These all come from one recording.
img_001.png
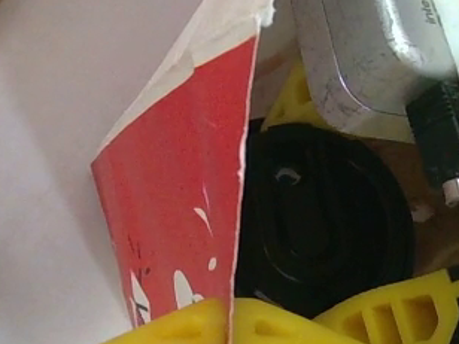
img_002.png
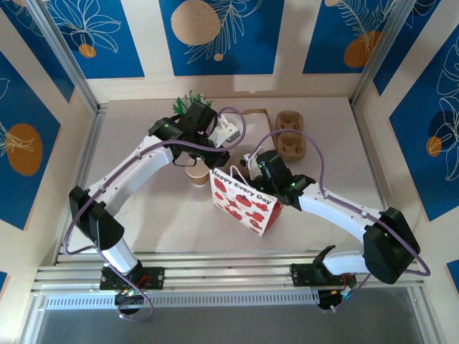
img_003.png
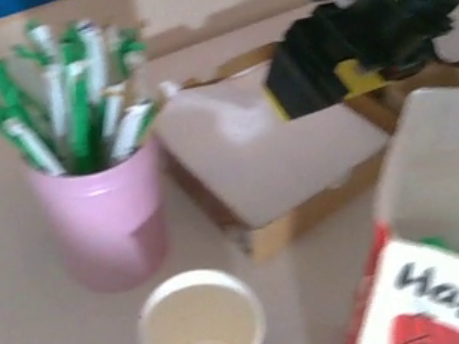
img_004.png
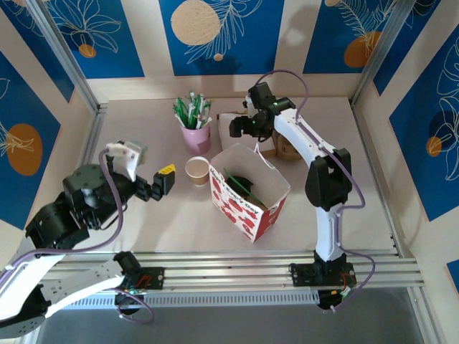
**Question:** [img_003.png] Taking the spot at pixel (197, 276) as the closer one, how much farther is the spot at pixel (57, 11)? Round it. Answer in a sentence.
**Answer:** The additional distance from the camera to the spot at pixel (57, 11), beyond the spot at pixel (197, 276), is 23 centimetres.

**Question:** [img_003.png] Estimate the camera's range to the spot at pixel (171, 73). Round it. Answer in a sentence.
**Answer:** As far as I can tell, the spot at pixel (171, 73) is 77 centimetres from the camera.

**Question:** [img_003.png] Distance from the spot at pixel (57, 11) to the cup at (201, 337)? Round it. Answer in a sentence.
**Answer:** distance from the cup at (201, 337) to the spot at pixel (57, 11) is roughly 42 centimetres

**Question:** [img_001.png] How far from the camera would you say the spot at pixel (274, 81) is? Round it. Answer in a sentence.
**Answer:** Relative to the camera, the spot at pixel (274, 81) sits at a depth of 21 centimetres.

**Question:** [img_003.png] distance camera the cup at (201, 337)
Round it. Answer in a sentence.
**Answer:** The cup at (201, 337) lies at roughly 52 centimetres from the camera.

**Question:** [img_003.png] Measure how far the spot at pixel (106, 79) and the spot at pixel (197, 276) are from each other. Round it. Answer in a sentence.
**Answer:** The spot at pixel (106, 79) and the spot at pixel (197, 276) are 17 centimetres apart.

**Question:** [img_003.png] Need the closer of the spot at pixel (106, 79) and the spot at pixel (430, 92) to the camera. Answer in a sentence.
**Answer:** In the comparison between the spot at pixel (106, 79) and the spot at pixel (430, 92), the closer to the camera is the spot at pixel (430, 92).

